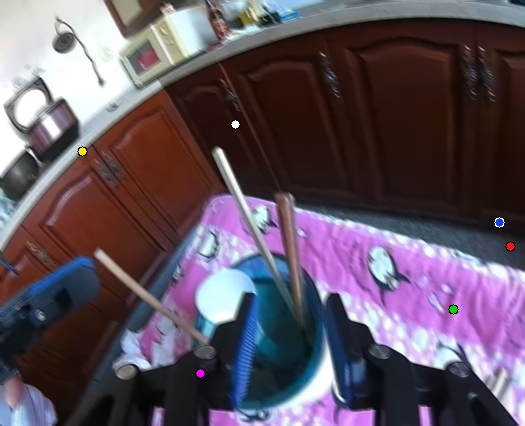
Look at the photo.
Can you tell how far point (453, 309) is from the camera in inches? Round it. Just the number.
8
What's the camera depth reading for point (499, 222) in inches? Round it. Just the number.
26
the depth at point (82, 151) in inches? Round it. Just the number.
34
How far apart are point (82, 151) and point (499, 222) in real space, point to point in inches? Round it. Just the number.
62
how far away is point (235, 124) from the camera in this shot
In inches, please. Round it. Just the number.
41
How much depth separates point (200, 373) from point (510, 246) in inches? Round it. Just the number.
22
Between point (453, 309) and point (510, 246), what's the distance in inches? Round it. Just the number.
32
